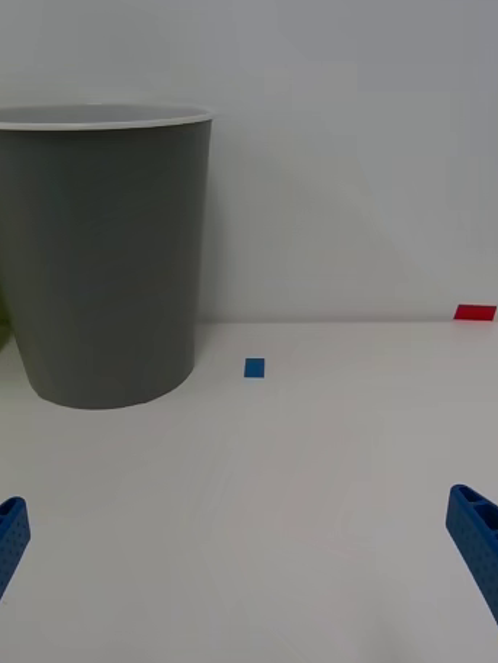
Query: What's the depth of the point at (90, 567) in this frame?
Result: 13.2 inches
Query: How far does the camera sit from the point at (495, 437)?
Result: 17.0 inches
Query: Can you tell how far the point at (349, 382) is from the camera?
Result: 20.4 inches
Query: Estimate the true distance between the point at (495, 437) and the point at (459, 100).
Result: 12.0 inches
Query: What distance separates the point at (225, 289) from the camera?
Result: 24.9 inches
Query: Not the pixel distance, the real one: how far is the point at (74, 518) from the point at (225, 289)?
Result: 12.7 inches
